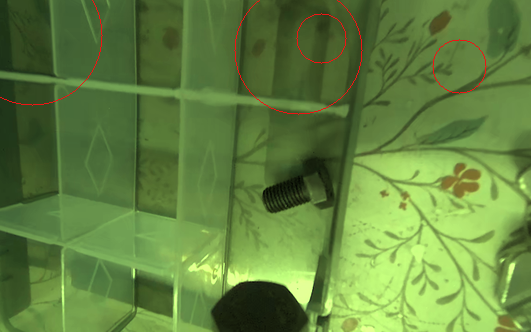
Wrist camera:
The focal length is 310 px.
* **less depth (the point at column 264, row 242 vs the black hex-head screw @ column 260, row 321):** the black hex-head screw @ column 260, row 321
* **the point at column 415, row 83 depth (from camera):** 15 centimetres
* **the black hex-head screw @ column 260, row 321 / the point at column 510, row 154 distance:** 14 centimetres
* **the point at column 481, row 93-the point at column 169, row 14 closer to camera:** the point at column 481, row 93
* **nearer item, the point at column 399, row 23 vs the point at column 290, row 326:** the point at column 290, row 326
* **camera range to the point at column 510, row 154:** 15 centimetres
